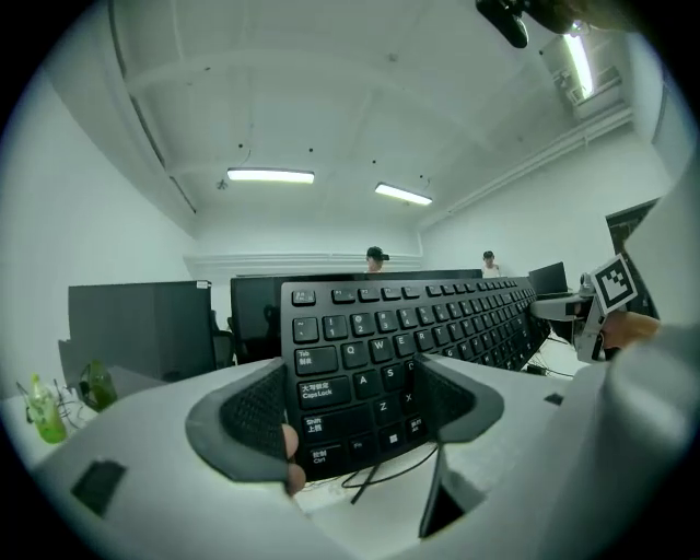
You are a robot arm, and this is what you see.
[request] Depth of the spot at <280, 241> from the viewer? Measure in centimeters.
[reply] About 323.2cm.
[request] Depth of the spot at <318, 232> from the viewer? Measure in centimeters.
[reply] About 349.9cm.
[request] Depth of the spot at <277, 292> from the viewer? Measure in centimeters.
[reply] About 24.5cm.
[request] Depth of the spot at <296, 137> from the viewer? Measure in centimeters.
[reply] About 192.1cm.
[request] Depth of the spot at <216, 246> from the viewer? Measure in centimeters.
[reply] About 279.4cm.
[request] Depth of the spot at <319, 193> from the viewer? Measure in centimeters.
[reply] About 315.2cm.
